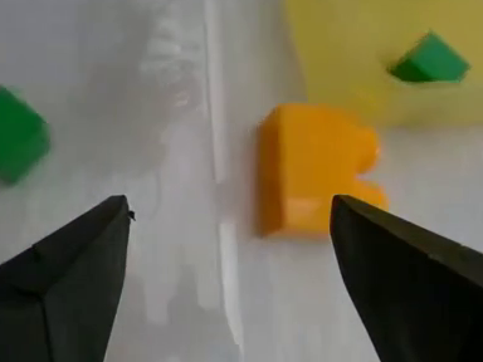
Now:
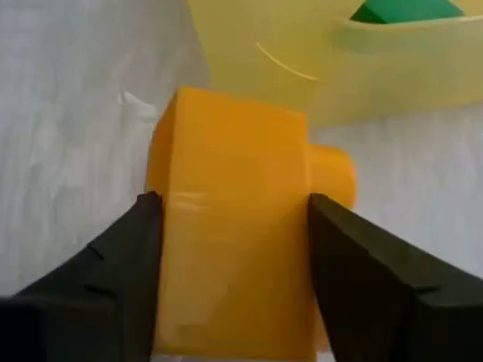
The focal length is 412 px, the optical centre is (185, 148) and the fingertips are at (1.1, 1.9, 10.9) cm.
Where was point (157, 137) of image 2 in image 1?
[263, 138]
